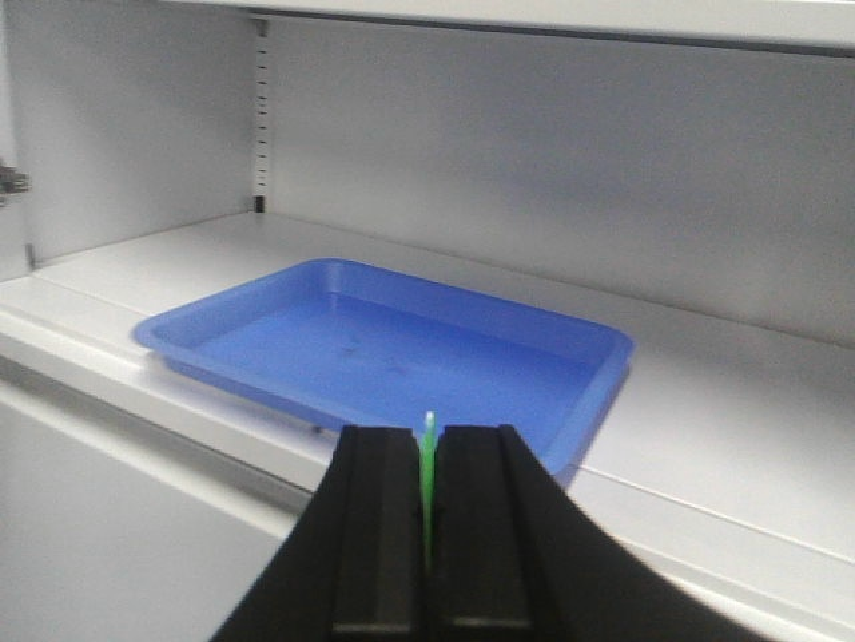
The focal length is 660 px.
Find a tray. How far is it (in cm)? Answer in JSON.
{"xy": [337, 341], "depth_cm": 56.3}
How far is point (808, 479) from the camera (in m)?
0.43
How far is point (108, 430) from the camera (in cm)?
51.4
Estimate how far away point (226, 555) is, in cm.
45.9
